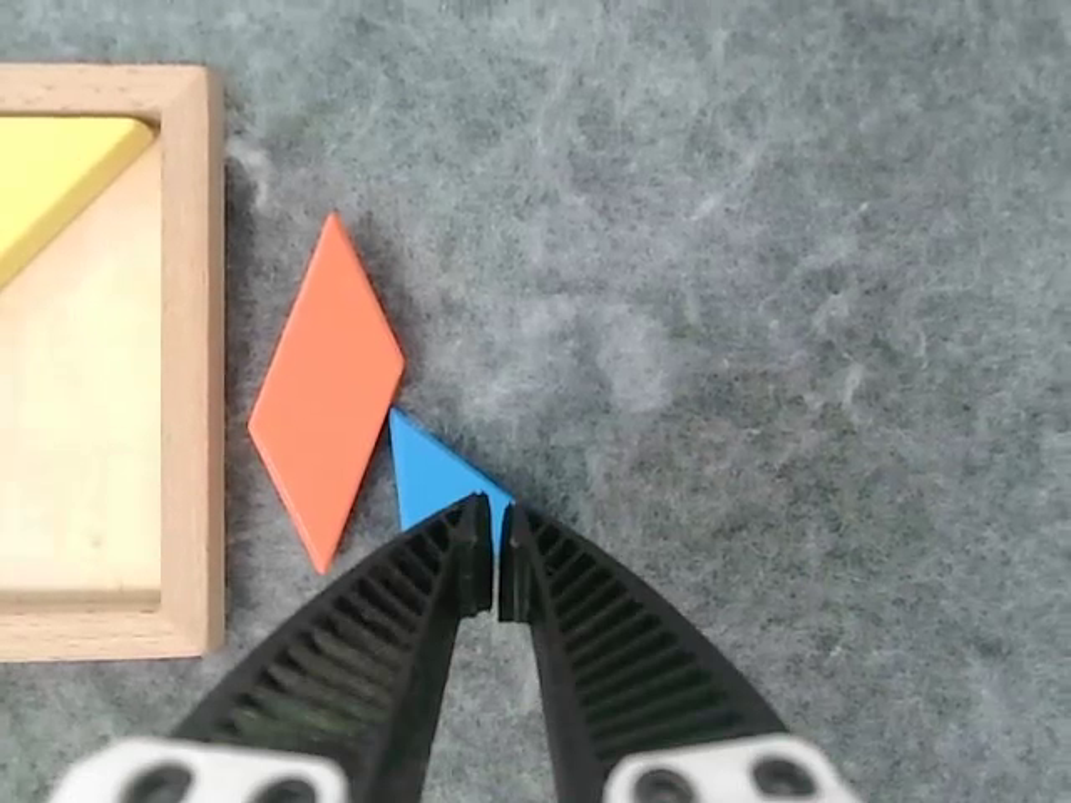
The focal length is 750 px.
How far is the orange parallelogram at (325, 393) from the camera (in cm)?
15.4
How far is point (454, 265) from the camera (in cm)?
16.8
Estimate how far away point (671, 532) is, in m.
0.170
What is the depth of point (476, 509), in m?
0.130
